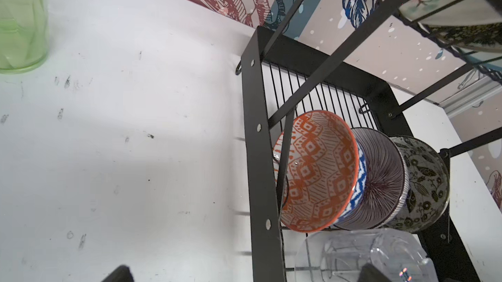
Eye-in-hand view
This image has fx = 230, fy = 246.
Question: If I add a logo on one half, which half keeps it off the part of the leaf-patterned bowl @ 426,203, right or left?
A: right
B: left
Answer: B

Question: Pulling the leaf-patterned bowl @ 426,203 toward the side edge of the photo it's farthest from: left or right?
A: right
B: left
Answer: B

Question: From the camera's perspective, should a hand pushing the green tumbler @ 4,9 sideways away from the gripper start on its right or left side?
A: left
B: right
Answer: B

